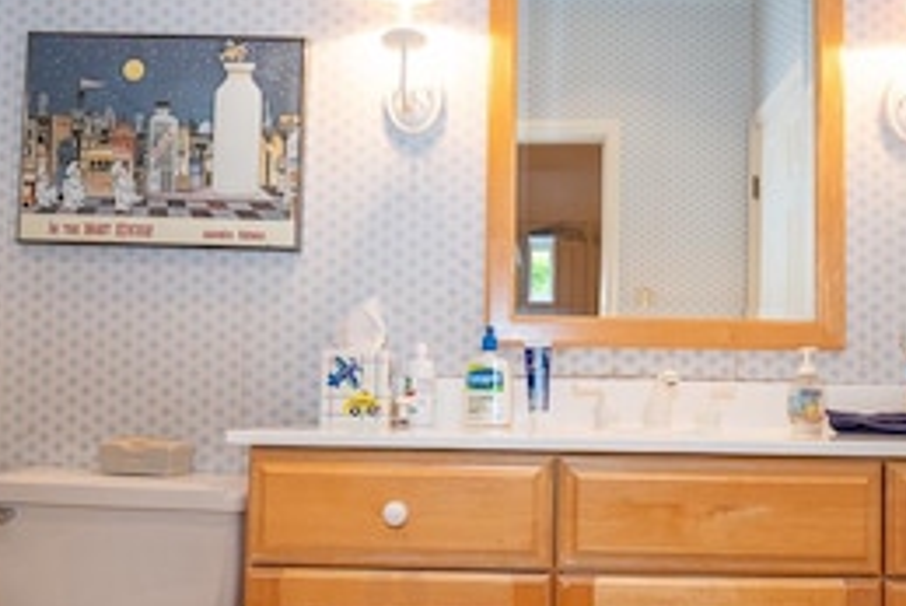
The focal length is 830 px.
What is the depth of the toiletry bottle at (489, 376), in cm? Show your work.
Opposite edges: (486, 325), (486, 428)
True size ~ 18.5 cm
Size in pixels = 428 - 325 = 103 px
Distance = focal length * true size / size in pixels = 830 * 18.5 / 103 = 149.1 cm
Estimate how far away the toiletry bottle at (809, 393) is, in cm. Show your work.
Opposite edges: (801, 351), (813, 438)
True size ~ 16.6 cm
Size in pixels = sqrt((813 - 801)**2 + (438 - 351)**2) = 88 px
Distance = focal length * true size / size in pixels = 830 * 16.6 / 88 = 156.6 cm
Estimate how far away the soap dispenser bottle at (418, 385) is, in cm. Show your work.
Opposite edges: (421, 342), (411, 429)
True size ~ 16.7 cm
Size in pixels = sqrt((421 - 411)**2 + (429 - 342)**2) = 88 px
Distance = focal length * true size / size in pixels = 830 * 16.7 / 88 = 157.5 cm
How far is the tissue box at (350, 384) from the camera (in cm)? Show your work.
Opposite edges: (354, 351), (354, 428)
True size ~ 14.6 cm
Size in pixels = 428 - 351 = 77 px
Distance = focal length * true size / size in pixels = 830 * 14.6 / 77 = 157.4 cm
